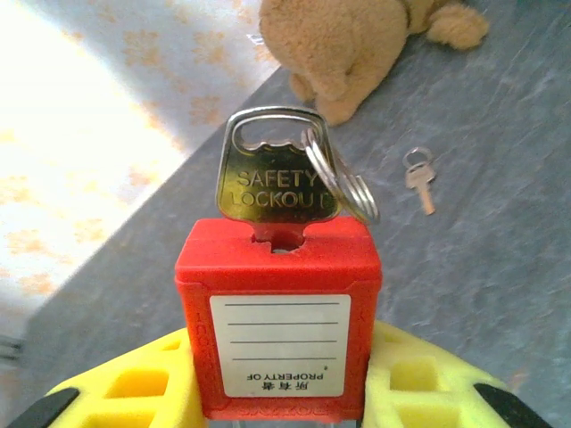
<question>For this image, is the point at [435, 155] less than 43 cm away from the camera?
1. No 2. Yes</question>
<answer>2</answer>
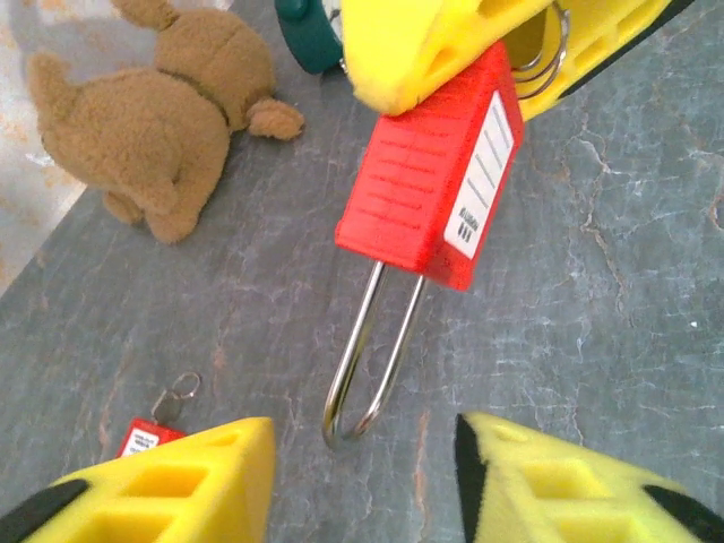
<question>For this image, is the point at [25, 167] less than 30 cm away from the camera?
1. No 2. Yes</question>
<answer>1</answer>
